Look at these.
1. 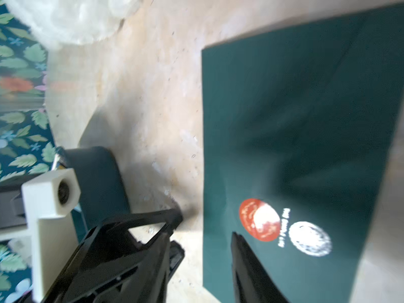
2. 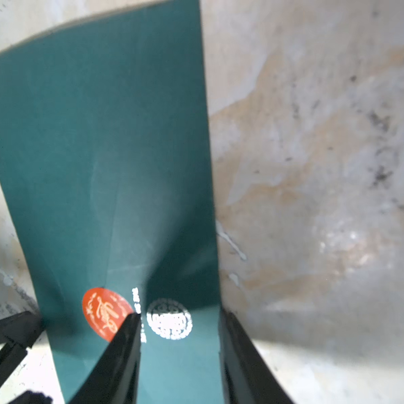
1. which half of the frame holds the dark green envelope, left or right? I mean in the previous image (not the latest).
Right
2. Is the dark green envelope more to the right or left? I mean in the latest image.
Left
